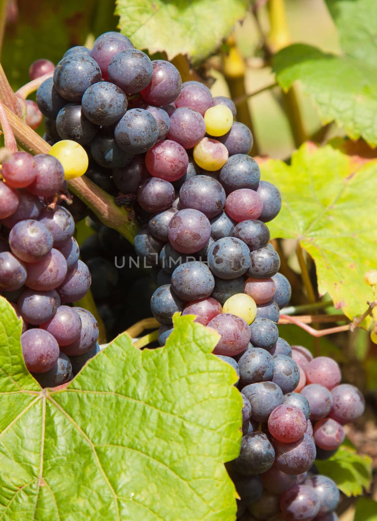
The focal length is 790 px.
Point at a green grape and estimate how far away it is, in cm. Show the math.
Location: (241, 307)
Edge pixels: (225, 301), (256, 313)
Size in the image = √((256 - 225)² + (313 - 301)²) = 33 px
Actual size ≈ 1.1 cm
Distance = focal length · actual size / size in the image = 790 · 1.1 / 33 = 26.3 cm
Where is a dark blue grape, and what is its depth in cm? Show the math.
Location: (75, 75)
Edge pixels: (59, 93), (91, 58)
Size in the image = √((91 - 59)² + (93 - 58)²) = 47 px
Actual size ≈ 1.5 cm
Distance = focal length · actual size / size in the image = 790 · 1.5 / 47 = 25.2 cm
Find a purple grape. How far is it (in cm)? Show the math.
Location: (84, 334)
Edge pixels: (75, 356), (91, 313)
Size in the image = √((91 - 75)² + (356 - 313)²) = 46 px
Actual size ≈ 1.5 cm
Distance = focal length · actual size / size in the image = 790 · 1.5 / 46 = 25.8 cm
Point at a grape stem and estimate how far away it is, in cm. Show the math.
Location: (32, 85)
Edge pixels: (16, 95), (53, 71)
Size in the image = √((53 - 16)² + (95 - 71)²) = 44 px
Actual size ≈ 1.6 cm
Distance = focal length · actual size / size in the image = 790 · 1.6 / 44 = 28.7 cm
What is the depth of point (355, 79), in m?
0.357
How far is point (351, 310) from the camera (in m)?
0.306
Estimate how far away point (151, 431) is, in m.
0.239
